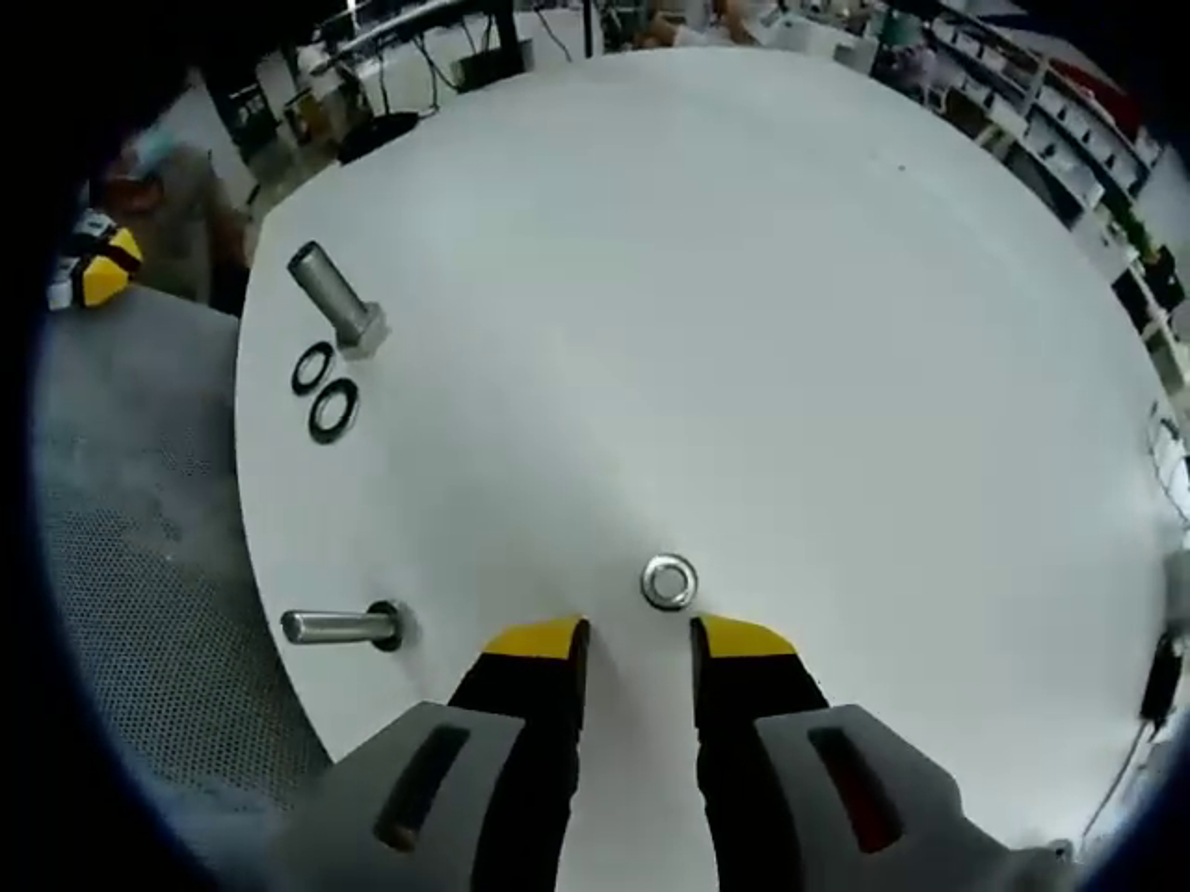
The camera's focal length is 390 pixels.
Which direction, left or right, must x grow across the image so that the bolt at (343, 627) gets a smaller x than the washer at (668, 582)? Answer: right
Would nudging the bolt at (343, 627) leftward in the camera's view give it more room from the washer at (668, 582)? Answer: yes
Which of the bolt at (343, 627) or the washer at (668, 582) could a straight wire from the camera reach only using the longer length? Answer: the washer
